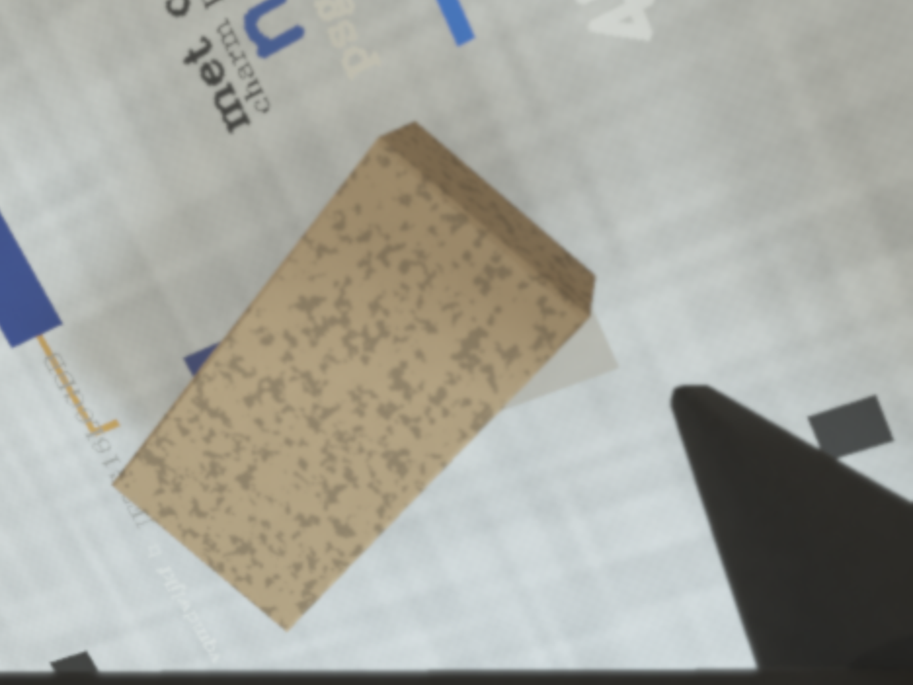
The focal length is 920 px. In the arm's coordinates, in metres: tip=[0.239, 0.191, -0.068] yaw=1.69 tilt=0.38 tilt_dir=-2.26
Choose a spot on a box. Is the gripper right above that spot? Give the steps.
Box: pixel (357, 373)
Where the gripper would land: (324, 350)
Gap right in the image ≈ 0.005 m
Gap up in the image ≈ -0.003 m
Image right, in the arm's axes = (cos(yaw), sin(yaw)) = (cos(1.69), sin(1.69)) = (-0.119, 0.993)
Image up, in the arm's axes = (-sin(yaw), cos(yaw)) = (-0.993, -0.119)
Move = gap right × image right + gap up × image up = 0.005 × (-0.119, 0.993) + (-0.003) × (-0.993, -0.119) = (0.002, 0.005) m
Goal = tip + move = (0.239, 0.191) + (0.002, 0.005) = (0.241, 0.196) m
Length of the move = √(0.002² + 0.005²) = 0.005 m
Lined up (within 0.02 m)? 0.005 < 0.02, so yes
